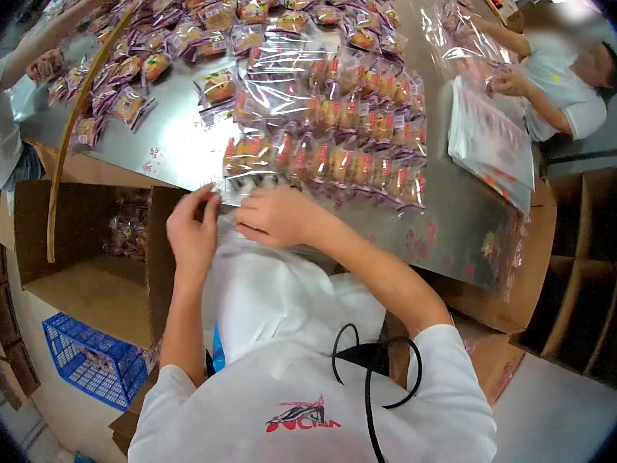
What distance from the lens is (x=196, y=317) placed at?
1.077ft

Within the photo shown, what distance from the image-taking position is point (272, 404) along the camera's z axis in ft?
0.863

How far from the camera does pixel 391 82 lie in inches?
14.19

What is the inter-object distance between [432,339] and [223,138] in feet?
1.495

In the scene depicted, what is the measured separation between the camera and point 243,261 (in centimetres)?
46.9

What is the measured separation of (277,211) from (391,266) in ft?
0.608

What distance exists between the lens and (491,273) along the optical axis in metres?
0.507

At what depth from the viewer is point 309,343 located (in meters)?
0.448

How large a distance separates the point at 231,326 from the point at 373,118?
488 millimetres

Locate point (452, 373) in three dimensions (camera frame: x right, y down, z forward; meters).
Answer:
(0.172, 0.171, 0.208)

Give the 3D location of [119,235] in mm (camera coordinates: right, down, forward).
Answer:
(-861, 21, 831)

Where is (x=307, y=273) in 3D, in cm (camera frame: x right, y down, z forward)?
(-0.3, 9.1, 50.7)

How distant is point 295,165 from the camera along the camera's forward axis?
345 millimetres

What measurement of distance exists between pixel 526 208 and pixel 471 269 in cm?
30.3

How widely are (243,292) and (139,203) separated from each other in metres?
0.751

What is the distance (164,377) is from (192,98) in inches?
19.09

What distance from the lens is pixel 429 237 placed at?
18.29 inches

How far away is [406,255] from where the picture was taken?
454 millimetres
